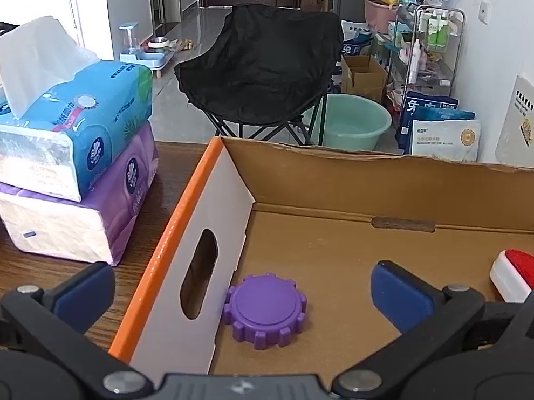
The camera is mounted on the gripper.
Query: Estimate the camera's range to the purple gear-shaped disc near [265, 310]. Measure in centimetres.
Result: 23.6 cm.
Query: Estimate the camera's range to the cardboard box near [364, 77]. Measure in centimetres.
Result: 191.2 cm.
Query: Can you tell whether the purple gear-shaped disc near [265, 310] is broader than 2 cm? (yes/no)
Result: Yes.
